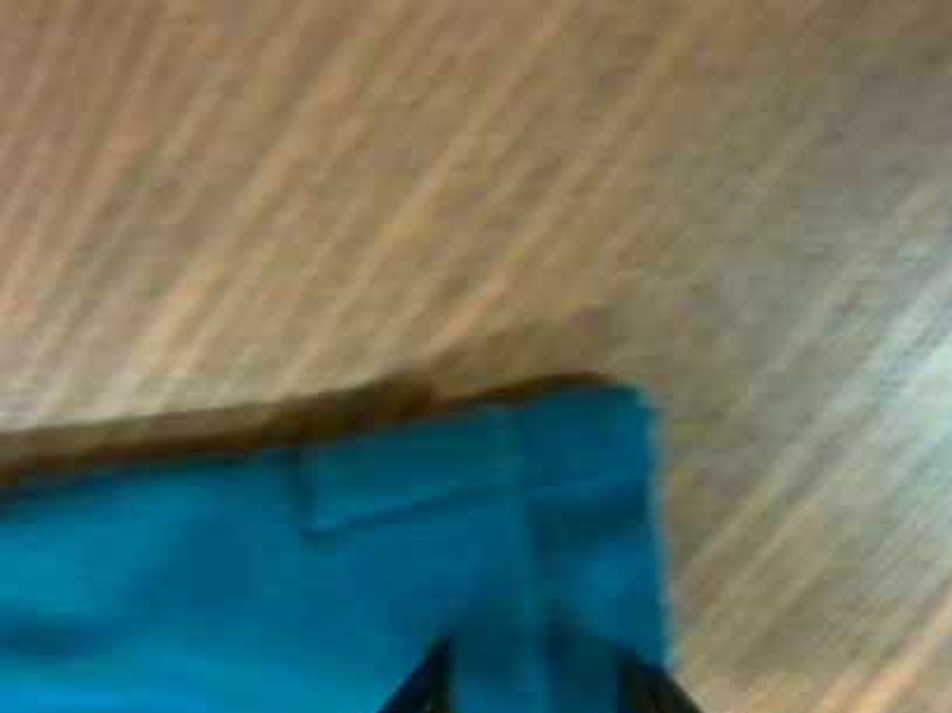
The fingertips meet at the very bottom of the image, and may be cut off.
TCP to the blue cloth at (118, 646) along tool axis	0.7 cm
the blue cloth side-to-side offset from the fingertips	5.8 cm left
